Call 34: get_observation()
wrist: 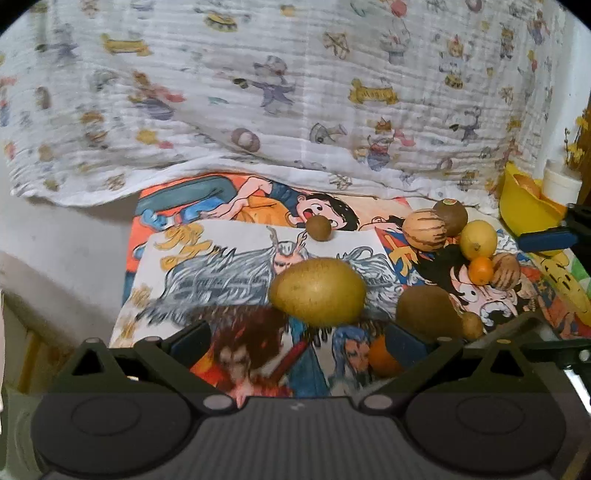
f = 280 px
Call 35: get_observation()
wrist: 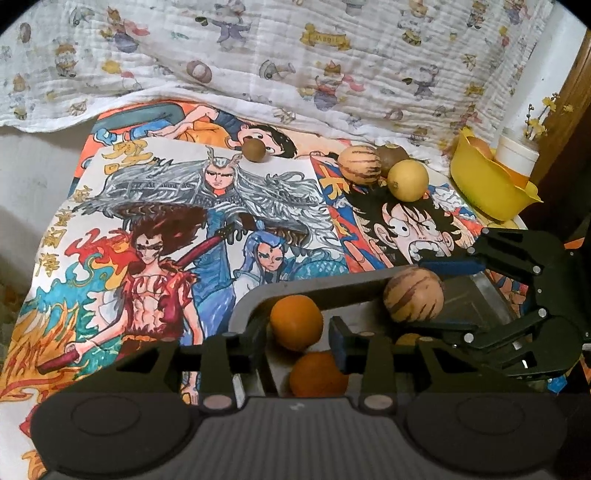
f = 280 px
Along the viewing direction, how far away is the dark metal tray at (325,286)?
202 millimeters
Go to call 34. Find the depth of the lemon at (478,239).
281 millimeters
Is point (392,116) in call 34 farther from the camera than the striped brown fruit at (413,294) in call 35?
yes
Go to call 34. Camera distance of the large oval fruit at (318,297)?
191 millimeters
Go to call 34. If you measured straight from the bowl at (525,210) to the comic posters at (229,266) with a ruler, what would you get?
463 millimeters
